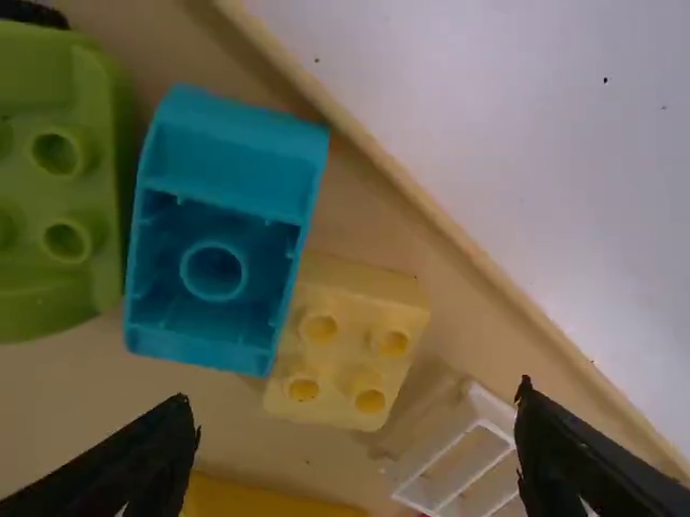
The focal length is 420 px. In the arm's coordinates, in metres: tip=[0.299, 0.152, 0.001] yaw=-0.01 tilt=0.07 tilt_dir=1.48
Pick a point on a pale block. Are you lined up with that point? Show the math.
Pale block: pixel (350, 344)
Spot straight below the gripper: (356, 397)
Gap right in the image ~ 0.000 m
Gap up in the image ~ 0.015 m
Image right, in the arm's axes = (cos(yaw), sin(yaw)) = (cos(-0.01), sin(-0.01)) = (1.000, -0.010)
Image up, in the arm's axes = (-sin(yaw), cos(yaw)) = (0.010, 1.000)
Move = gap right * image right + gap up * image up = 0.000 * (1.000, -0.010) + 0.015 * (0.010, 1.000) = (0.000, 0.015) m
New position = tip + move = (0.299, 0.152) + (0.000, 0.015) = (0.299, 0.167) m
Distance to move = sqrt(0.000**2 + 0.015**2) = 0.015 m
Lined up (within 0.02 m)? 0.015 < 0.02, so yes
